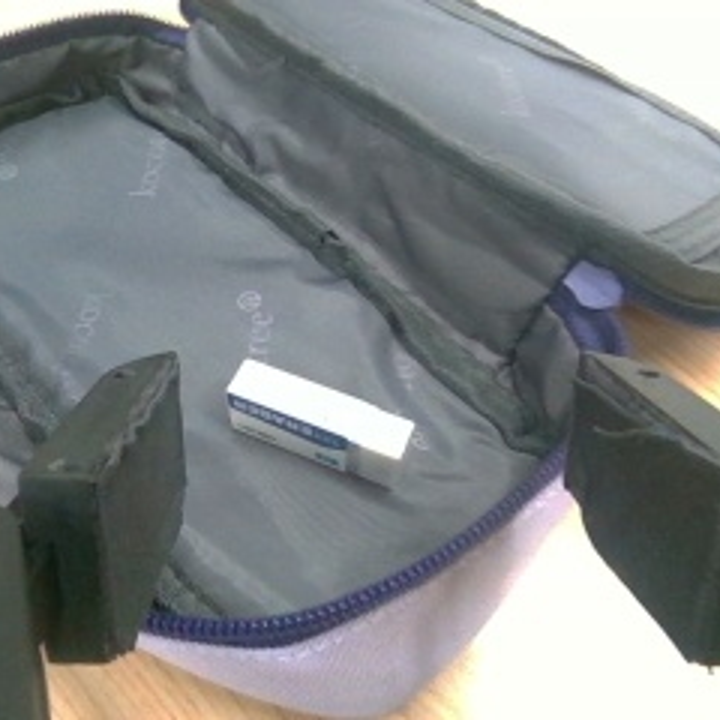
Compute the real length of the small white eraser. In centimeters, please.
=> 4.3 centimeters.
